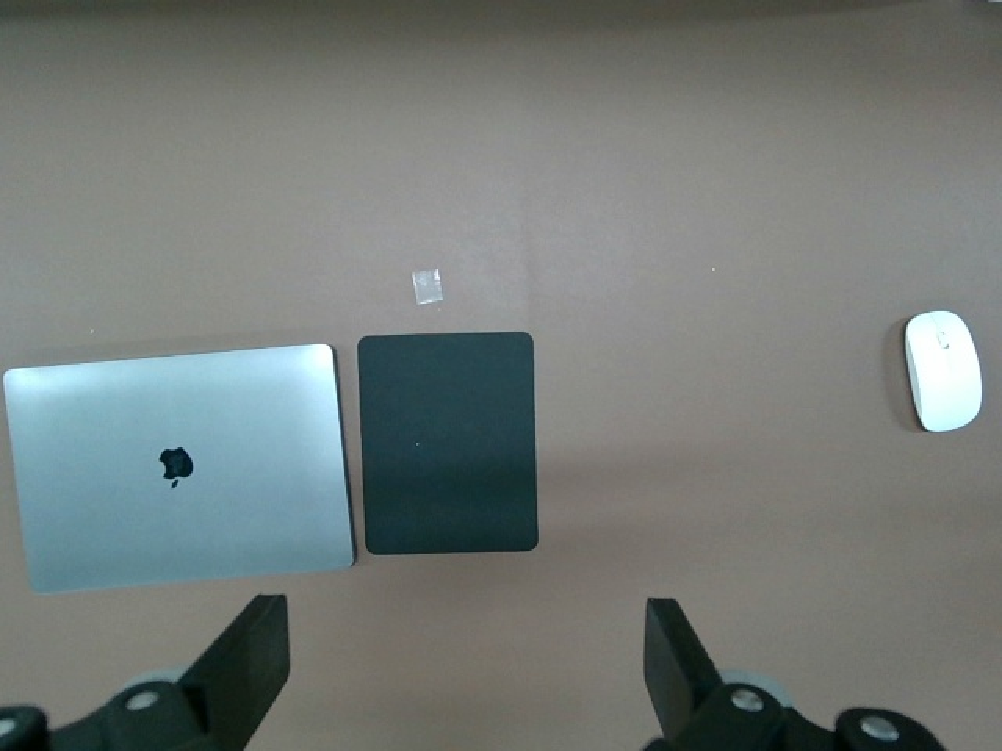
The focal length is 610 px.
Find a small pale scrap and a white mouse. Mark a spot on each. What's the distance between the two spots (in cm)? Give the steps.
Small pale scrap: at (426, 280), depth ≈ 55.8 cm
White mouse: at (944, 371), depth ≈ 55.2 cm
Gap across the image ≈ 48.3 cm
Depth gap = 55.8 − 55.2 = 0.6 cm
Total distance = √(gap across the image² + depth gap²) = √(48.3² + 0.6²) = 48.3 cm
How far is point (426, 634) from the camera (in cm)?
58.0
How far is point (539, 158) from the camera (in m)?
0.552
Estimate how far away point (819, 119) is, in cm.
55.2
